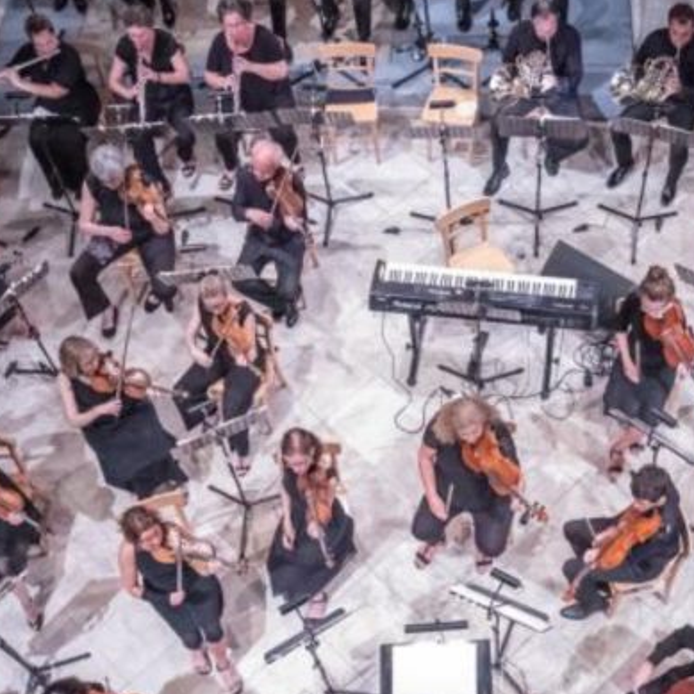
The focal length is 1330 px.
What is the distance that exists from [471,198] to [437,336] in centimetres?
137

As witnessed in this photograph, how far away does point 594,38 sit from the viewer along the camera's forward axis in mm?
11069

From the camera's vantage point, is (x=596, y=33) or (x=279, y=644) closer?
(x=279, y=644)

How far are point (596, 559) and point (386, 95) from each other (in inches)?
192

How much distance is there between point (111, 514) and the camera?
879 cm

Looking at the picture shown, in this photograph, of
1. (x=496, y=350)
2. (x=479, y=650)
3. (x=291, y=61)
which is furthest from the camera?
(x=291, y=61)

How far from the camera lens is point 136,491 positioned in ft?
28.3

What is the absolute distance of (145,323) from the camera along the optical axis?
31.9 ft

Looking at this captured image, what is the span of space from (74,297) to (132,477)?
2.01 metres

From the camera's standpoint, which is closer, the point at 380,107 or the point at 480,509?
the point at 480,509

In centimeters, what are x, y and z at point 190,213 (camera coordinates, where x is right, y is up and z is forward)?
(-121, 103, 1033)

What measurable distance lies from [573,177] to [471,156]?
0.82 m

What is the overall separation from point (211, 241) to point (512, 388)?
2638 mm

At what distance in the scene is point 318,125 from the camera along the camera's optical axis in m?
9.33

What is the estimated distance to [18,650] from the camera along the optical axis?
8.28 m

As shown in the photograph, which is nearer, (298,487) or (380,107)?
(298,487)

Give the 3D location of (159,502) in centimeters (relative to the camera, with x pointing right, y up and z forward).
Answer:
(-100, -83, 723)

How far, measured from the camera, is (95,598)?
8420 millimetres

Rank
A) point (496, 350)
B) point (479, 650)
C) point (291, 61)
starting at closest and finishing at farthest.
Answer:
1. point (479, 650)
2. point (496, 350)
3. point (291, 61)

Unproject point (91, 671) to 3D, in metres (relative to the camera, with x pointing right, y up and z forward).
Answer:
(-1.52, -1.94, 8.15)

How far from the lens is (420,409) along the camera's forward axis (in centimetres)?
903

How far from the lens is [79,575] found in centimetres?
853

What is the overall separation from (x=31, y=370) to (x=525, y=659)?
4.01 meters
